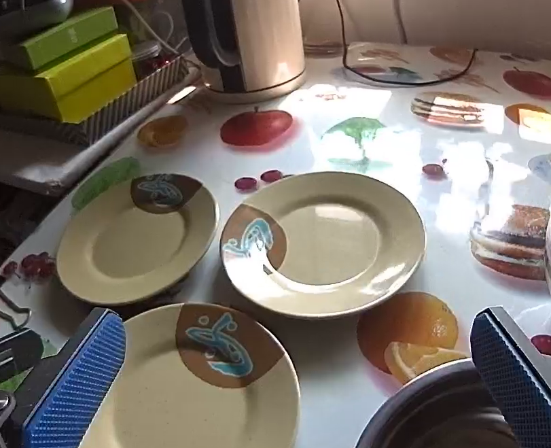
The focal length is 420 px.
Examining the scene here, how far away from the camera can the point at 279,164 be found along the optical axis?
407mm

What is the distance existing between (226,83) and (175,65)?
0.518ft

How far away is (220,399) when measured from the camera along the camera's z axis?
234 mm

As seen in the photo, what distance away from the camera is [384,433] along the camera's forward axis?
0.173 metres

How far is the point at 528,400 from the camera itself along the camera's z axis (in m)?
0.074

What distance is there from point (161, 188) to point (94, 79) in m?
0.272

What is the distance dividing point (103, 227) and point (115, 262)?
50mm

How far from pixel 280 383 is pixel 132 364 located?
10.1cm

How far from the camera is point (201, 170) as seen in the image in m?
0.417

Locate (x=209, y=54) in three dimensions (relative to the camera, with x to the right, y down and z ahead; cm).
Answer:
(-7.4, -18.4, 42.5)

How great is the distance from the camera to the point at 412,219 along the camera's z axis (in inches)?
11.70

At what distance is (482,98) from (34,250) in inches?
21.03

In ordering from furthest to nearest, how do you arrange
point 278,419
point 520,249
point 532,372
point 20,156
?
point 20,156 > point 520,249 > point 278,419 > point 532,372

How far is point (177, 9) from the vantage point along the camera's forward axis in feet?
2.157

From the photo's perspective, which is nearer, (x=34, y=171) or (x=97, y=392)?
(x=97, y=392)

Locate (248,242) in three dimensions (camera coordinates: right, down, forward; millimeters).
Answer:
(-20, 14, 312)

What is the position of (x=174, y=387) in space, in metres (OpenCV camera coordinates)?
(-0.063, 0.103, 0.244)

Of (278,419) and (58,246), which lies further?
(58,246)

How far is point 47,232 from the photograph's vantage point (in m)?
0.383

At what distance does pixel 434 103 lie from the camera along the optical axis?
45.5 cm

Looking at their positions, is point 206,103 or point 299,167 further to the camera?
point 206,103

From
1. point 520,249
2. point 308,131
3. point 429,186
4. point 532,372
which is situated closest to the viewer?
point 532,372

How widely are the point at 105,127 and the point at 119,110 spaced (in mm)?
34
